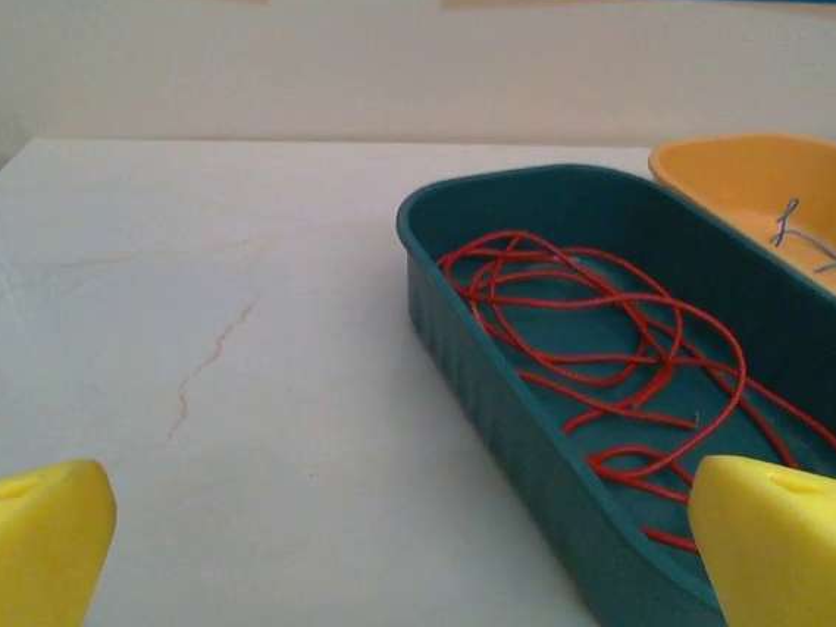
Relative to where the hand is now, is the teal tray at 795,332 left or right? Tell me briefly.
Right.
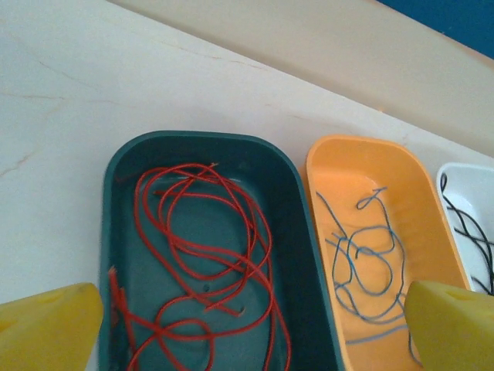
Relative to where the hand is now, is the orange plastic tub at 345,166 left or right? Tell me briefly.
Right.
